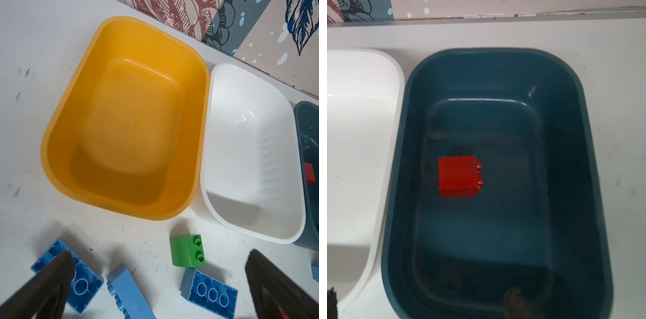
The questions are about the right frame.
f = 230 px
Measure how far the red lego at pixel column 460, row 176 and the dark teal container at pixel column 590, row 147 are from each other. (Unit: inches) Format: JSON
Answer:
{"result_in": 4.3}
As seen in the photo, which lies farther from the camera: the spot at column 527, row 150 or the red lego at pixel column 460, row 176? Format: JSON
Answer:
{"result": "spot at column 527, row 150"}
The dark teal container at pixel column 590, row 147 — depth? (Unit: inches) Format: JSON
Answer:
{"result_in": 8.6}
